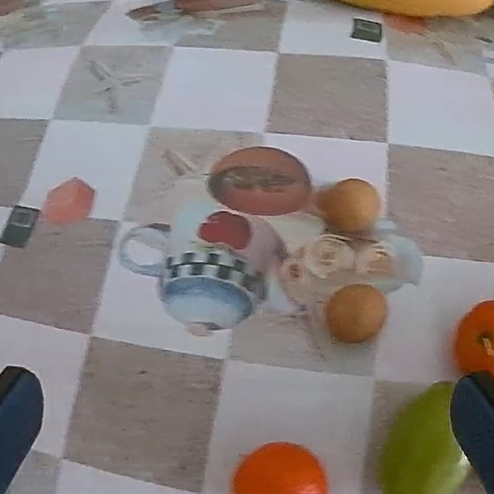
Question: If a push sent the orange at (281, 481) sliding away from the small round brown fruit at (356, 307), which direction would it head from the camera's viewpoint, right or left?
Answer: left

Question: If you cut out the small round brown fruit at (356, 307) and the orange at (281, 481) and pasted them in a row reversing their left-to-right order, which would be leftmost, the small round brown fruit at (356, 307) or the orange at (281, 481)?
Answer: the small round brown fruit

